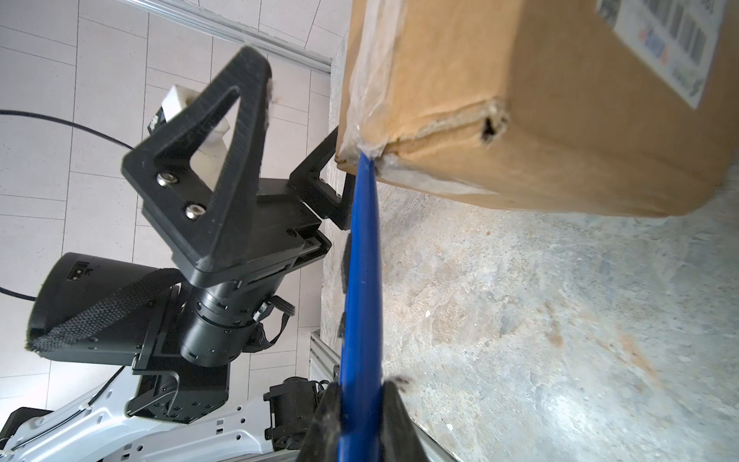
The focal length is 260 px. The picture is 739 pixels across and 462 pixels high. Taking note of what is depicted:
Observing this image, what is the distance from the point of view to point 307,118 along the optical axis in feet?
2.508

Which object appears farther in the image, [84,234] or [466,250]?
[84,234]

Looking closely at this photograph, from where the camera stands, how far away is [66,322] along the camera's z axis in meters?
0.152

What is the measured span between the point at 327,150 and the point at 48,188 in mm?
714

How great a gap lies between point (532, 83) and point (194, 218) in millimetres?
119

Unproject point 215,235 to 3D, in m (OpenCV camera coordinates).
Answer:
(-0.057, -0.006, 0.106)

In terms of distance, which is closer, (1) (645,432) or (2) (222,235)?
(2) (222,235)

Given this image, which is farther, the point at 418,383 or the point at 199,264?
the point at 418,383

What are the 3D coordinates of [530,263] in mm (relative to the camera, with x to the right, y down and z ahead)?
(141, 11, 209)

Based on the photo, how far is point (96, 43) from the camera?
0.574 meters

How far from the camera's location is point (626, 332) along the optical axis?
0.156 metres

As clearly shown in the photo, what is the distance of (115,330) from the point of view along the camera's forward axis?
0.171m

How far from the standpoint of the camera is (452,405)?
27.2 cm

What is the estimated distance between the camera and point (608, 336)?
0.537 feet

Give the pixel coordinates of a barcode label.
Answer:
(672, 35)

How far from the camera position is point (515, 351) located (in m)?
0.217

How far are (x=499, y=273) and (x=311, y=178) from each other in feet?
0.602

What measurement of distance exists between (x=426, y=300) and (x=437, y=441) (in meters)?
0.144
